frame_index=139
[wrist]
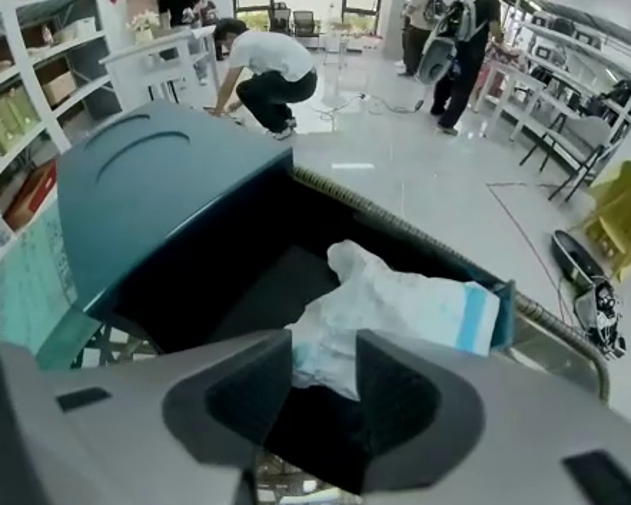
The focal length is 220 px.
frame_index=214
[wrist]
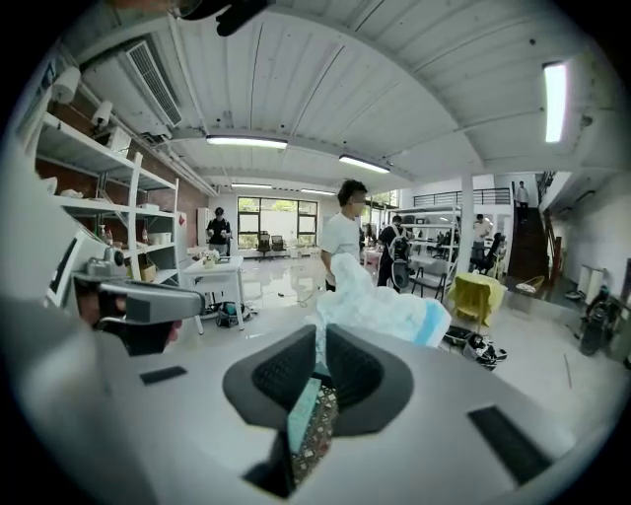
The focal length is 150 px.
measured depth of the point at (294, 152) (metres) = 2.80
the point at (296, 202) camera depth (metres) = 5.22
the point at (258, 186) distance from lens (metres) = 4.07
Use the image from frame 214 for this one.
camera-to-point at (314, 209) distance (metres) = 5.39
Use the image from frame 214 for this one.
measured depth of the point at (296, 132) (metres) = 2.15
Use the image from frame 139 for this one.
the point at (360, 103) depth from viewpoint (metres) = 1.87
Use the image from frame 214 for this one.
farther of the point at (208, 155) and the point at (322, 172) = point at (322, 172)
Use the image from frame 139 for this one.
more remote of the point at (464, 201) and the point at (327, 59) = point at (327, 59)
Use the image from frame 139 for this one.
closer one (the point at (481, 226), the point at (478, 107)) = point at (481, 226)
